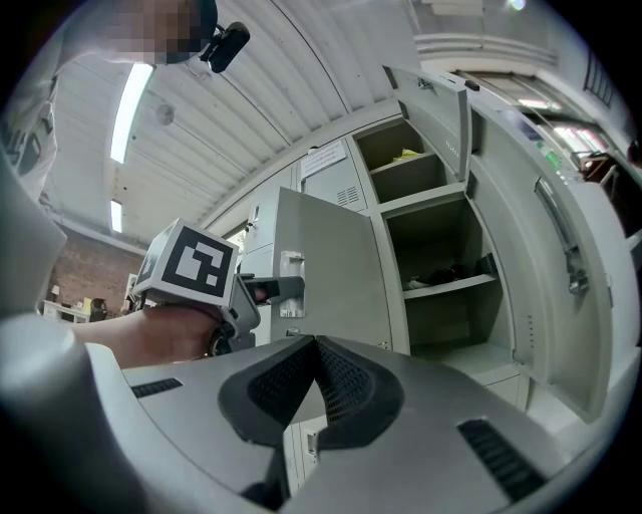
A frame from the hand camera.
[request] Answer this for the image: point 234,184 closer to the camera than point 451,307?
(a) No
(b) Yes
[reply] (a)
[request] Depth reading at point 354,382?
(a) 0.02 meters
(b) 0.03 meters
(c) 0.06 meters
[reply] (c)
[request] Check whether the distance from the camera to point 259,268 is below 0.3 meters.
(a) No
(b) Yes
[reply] (a)
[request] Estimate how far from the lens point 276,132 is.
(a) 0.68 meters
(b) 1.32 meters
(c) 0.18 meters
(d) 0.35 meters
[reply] (b)
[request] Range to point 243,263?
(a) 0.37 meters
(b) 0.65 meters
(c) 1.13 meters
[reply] (b)
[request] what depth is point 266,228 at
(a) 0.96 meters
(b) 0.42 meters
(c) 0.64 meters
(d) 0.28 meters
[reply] (c)
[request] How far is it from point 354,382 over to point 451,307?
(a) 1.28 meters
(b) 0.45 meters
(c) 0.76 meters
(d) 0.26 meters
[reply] (c)
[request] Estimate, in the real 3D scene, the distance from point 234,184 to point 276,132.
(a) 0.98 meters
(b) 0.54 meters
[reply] (a)
